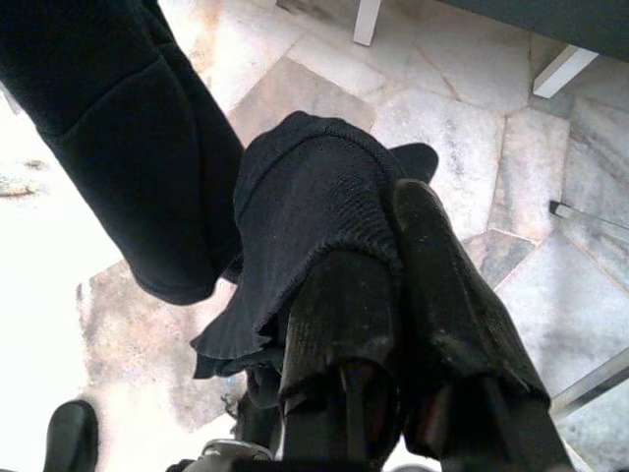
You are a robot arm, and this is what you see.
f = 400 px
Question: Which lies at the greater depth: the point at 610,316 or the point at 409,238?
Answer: point at 610,316

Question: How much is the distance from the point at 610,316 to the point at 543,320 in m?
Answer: 0.128

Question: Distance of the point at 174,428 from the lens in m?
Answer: 0.620

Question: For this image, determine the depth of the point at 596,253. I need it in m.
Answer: 0.744

